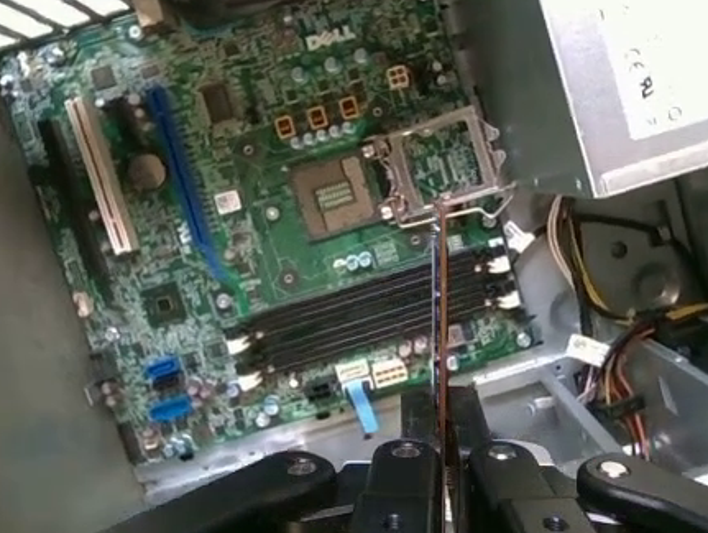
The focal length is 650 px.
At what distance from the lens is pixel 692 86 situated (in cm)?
21.4

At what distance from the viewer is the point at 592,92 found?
215 millimetres

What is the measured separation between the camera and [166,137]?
0.351m

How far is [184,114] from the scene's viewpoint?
360 mm

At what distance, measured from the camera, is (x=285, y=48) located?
1.158 feet

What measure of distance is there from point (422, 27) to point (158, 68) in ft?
0.482

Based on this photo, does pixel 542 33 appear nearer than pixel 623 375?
Yes

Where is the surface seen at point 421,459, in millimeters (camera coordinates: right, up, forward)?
(12, -34, 117)

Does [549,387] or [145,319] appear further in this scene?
[145,319]

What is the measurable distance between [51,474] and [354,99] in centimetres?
23.7

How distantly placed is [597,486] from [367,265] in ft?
0.864

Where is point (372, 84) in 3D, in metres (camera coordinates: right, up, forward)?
(0.010, 0.100, 0.354)

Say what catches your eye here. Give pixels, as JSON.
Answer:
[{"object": "ram", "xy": [442, 305]}]

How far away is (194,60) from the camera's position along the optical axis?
13.99 inches

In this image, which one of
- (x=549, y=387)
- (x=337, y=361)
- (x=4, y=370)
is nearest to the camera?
(x=4, y=370)

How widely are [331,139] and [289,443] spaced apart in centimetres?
18.3

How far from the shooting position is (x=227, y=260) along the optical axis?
37.0cm

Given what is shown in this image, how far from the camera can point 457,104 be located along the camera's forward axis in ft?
1.163
